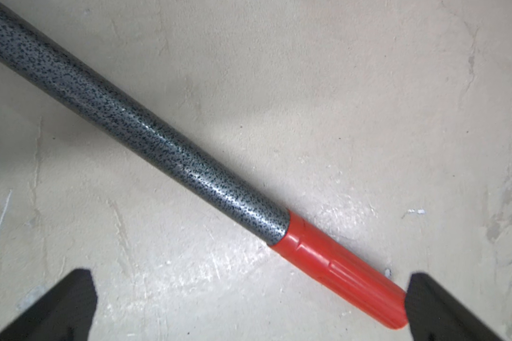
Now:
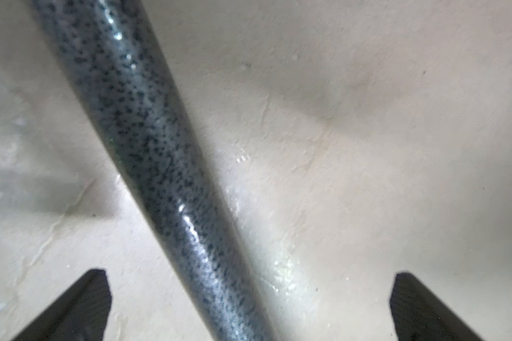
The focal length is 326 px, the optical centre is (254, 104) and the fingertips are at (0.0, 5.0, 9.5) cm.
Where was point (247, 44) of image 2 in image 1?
[79, 0]
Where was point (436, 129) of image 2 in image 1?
out of view
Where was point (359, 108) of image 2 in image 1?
out of view
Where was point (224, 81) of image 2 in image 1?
[80, 25]
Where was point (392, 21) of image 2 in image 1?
out of view
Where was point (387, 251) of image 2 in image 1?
[276, 75]
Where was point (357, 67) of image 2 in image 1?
out of view
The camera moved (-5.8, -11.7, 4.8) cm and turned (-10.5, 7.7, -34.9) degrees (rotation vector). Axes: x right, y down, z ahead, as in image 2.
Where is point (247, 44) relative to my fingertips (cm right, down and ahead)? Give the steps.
In image 1: (79, 0)
Lens distortion: small
With the camera's turn undone = (79, 0) rotated by (10.5, -7.7, 34.9) degrees = (128, -194)
Parallax in y = -194 - 44 = -238 px
Pixels from centre = -194 - 104 = -298 px
Depth = (focal length × move down - pixels from centre × move ahead) / parallax = (326 × (-11.7) - (-298) × 4.8) / (-238) = (-3814.2 - (-1430.4)) / (-238) = -2383.8 / (-238) = 10.0 cm
Right of the camera = (x - centre x) × depth / focal length = (247 - 254) × 10.0 / 326 = -0.2 cm
Down from the camera = (y - centre y) × depth / focal length = (44 - 104) × 10.0 / 326 = -1.8 cm
From the fingertips = (right, down, depth) - fingertips = (-0.2, -1.8, 10.0) - (0.0, 5.0, 9.5) = (-0.2, -6.8, 0.5) cm
Is that point where the fingertips would close? no
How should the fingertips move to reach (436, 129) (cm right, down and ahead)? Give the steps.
In image 1: out of view, so can't triangulate
Depth ≈ 14.1 cm
Right of the camera = (x - centre x) × depth / focal length = (436 - 254) × 14.1 / 326 = 7.9 cm
Down from the camera = (y - centre y) × depth / focal length = (129 - 104) × 14.1 / 326 = 1.1 cm
From the fingertips = (right, down, depth) - fingertips = (7.9, 1.1, 14.1) - (0.0, 5.0, 9.5) = (7.9, -3.9, 4.6) cm
Is that point where the fingertips would close? no
